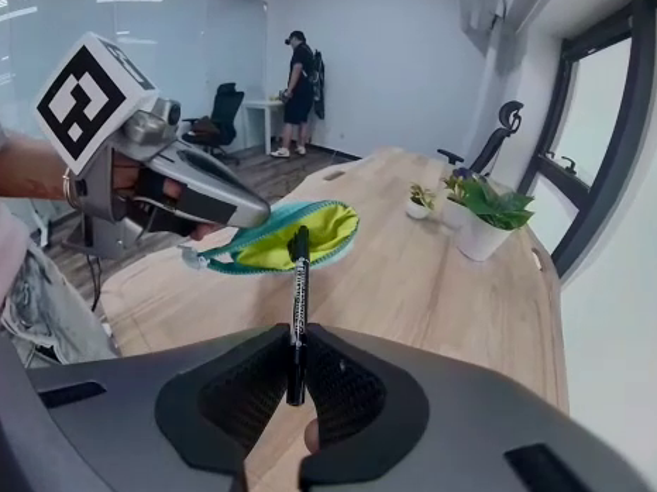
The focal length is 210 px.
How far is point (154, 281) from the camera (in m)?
0.310
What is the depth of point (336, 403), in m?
0.072
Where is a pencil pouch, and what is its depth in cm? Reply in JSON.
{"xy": [257, 250], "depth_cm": 19.3}
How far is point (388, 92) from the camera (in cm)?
232.7
